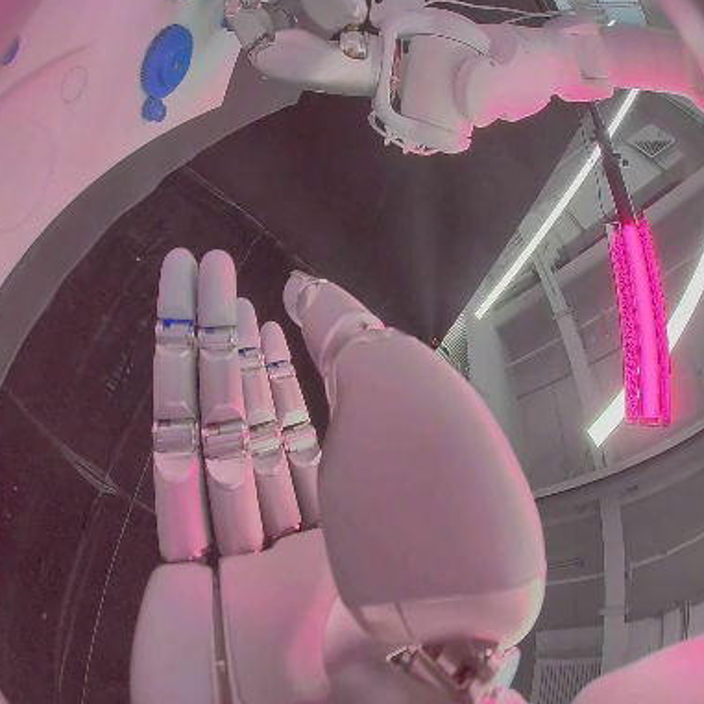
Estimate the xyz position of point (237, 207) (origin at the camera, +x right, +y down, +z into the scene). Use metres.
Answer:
(-0.466, -0.483, 0.907)

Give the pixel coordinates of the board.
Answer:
(24, 157)

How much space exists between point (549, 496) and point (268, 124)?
257.0 centimetres

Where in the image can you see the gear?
(165, 61)

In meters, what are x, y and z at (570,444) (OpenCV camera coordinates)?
(2.024, 0.635, 1.716)

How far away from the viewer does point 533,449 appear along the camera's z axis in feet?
6.578

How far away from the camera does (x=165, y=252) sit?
2.248 ft

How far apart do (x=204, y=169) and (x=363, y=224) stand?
681mm

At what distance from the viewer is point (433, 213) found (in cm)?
101.5

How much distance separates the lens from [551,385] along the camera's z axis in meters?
2.054

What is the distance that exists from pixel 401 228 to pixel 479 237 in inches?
15.98

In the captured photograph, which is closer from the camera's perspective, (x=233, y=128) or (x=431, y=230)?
(x=233, y=128)

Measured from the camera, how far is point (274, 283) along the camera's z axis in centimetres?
94.5

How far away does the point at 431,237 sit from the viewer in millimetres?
1067

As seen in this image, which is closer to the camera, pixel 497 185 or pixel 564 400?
pixel 497 185

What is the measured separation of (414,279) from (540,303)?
87.76 inches

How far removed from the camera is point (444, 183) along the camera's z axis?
0.952 meters

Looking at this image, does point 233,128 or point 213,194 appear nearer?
point 233,128

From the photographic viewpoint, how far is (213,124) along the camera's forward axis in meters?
0.302
